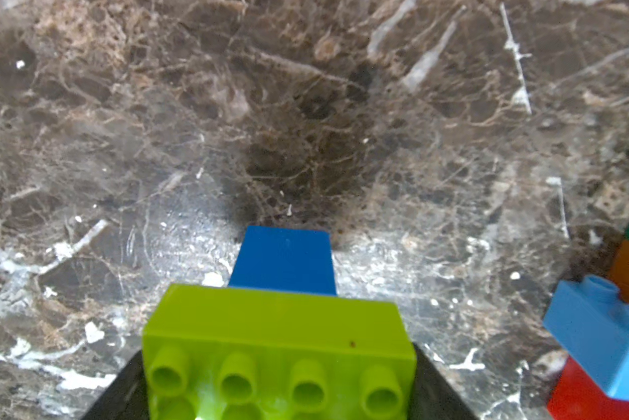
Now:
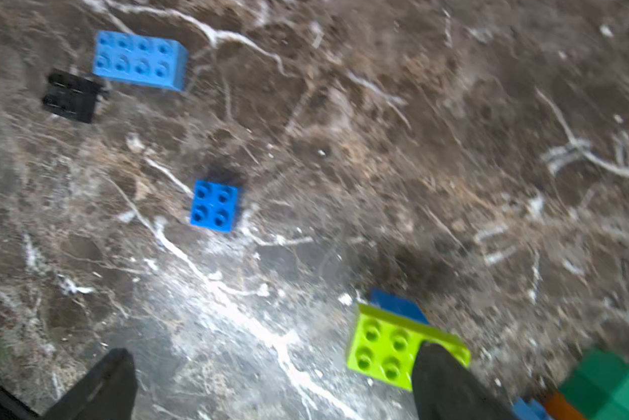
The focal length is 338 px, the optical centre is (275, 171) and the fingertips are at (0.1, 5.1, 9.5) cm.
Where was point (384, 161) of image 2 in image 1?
[129, 5]
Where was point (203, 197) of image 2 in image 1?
out of view
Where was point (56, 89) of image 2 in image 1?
out of view
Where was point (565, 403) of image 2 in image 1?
out of view
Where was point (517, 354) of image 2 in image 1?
[533, 215]
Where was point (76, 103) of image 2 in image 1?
out of view
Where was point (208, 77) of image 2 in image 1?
out of view
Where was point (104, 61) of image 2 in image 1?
out of view
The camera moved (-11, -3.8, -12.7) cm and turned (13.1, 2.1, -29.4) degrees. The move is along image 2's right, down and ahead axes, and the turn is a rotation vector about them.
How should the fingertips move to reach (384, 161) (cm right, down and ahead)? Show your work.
Same point in image 1: (129, 5)
Lens distortion: small
Without the rotation = (129, 5) rotated by (-13.1, -2.1, 29.4) degrees = (204, 41)
Shift in x = 204 - 384 = -180 px
Pixels from centre = 204 - 275 = -71 px
Depth = (focal length × move right - pixels from centre × move ahead) / shift = (338 × (-11) - (-71) × (-12.7)) / (-180) = (-3718 - 901.7) / (-180) = -4619.7 / (-180) = 25.7 cm
Right of the camera = (x - centre x) × depth / focal length = (384 - 275) × 25.7 / 338 = 8.3 cm
Down from the camera = (y - centre y) × depth / focal length = (161 - 171) × 25.7 / 338 = -0.8 cm
From the fingertips = (right, down, depth) - fingertips = (8.3, -0.8, 25.7) - (0.1, 5.1, 9.5) = (8.2, -5.9, 16.2) cm
Is that point where the fingertips would close? no
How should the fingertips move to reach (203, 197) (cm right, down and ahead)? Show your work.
Same point in image 1: out of view, so can't triangulate
Depth by eye ≈ 24.6 cm
Right of the camera ≈ -5.3 cm
Down from the camera ≈ 1.7 cm
From the fingertips = (right, down, depth) - fingertips = (-5.3, 1.7, 24.6) - (0.1, 5.1, 9.5) = (-5.4, -3.4, 15.1) cm
Is that point where the fingertips would close? no
